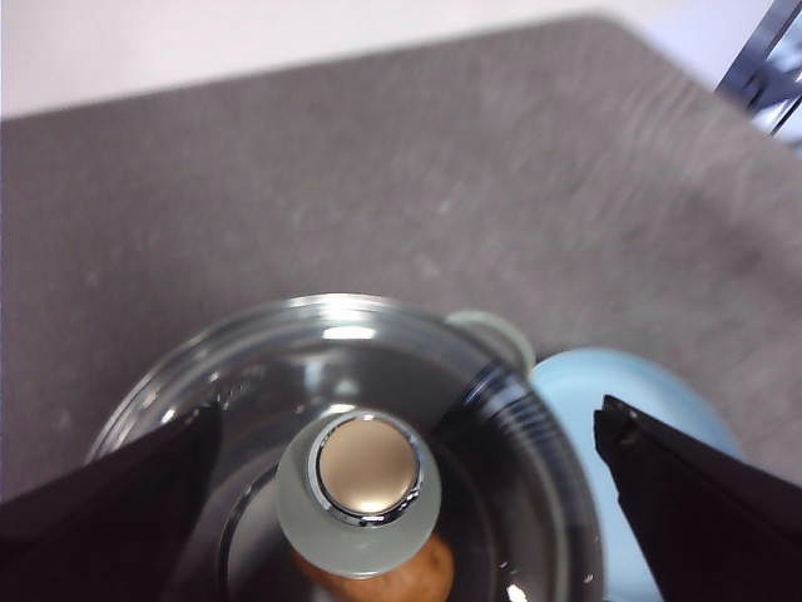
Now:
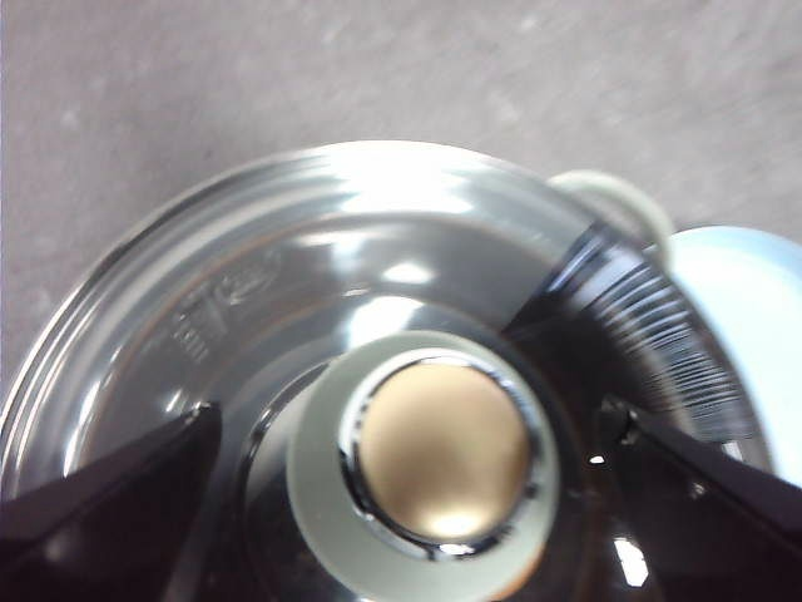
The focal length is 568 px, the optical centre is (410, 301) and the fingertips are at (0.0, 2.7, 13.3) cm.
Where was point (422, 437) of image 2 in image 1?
[354, 458]
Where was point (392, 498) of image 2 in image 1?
[338, 492]
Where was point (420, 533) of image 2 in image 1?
[354, 510]
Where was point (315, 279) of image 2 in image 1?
[286, 390]
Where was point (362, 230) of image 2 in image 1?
[322, 354]
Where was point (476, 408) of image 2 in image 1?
[385, 441]
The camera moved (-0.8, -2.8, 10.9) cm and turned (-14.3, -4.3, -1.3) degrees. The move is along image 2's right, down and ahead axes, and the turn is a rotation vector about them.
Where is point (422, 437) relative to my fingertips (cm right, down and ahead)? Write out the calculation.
Same point in image 1: (354, 458)
Lens distortion: small
Without the rotation = (354, 458) rotated by (14.3, 4.3, 1.3) degrees = (396, 311)
Shift in y = 311 - 437 = -126 px
Pixels from centre = 311 - 301 = 10 px
Depth = (focal length * move down - pixels from centre * move ahead) / shift = (568 * (-2.8) - 10 * 10.9) / (-126) = (-1590.4 - 109) / (-126) = -1699.4 / (-126) = 13.5 cm
Right of the camera = (x - centre x) * depth / focal length = (422 - 410) * 13.5 / 568 = 0.3 cm
Down from the camera = (y - centre y) * depth / focal length = (437 - 301) * 13.5 / 568 = 3.2 cm
Offset = (right, down, depth) - fingertips = (0.3, 3.2, 13.5) - (0.0, 2.7, 13.3) = (0.3, 0.5, 0.2) cm
Between the fingers? yes
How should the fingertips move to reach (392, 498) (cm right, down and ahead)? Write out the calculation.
Same point in image 1: (338, 492)
Lens distortion: small
Without the rotation = (338, 492) rotated by (14.3, 4.3, 1.3) degrees = (381, 342)
Shift in y = 342 - 498 = -156 px
Pixels from centre = 342 - 301 = 41 px
Depth = (focal length * move down - pixels from centre * move ahead) / shift = (568 * (-2.8) - 41 * 10.9) / (-156) = (-1590.4 - 446.9) / (-156) = -2037.3 / (-156) = 13.1 cm
Right of the camera = (x - centre x) * depth / focal length = (392 - 410) * 13.1 / 568 = -0.4 cm
Down from the camera = (y - centre y) * depth / focal length = (498 - 301) * 13.1 / 568 = 4.5 cm
Offset = (right, down, depth) - fingertips = (-0.4, 4.5, 13.1) - (0.0, 2.7, 13.3) = (-0.4, 1.8, -0.2) cm
Between the fingers? maybe
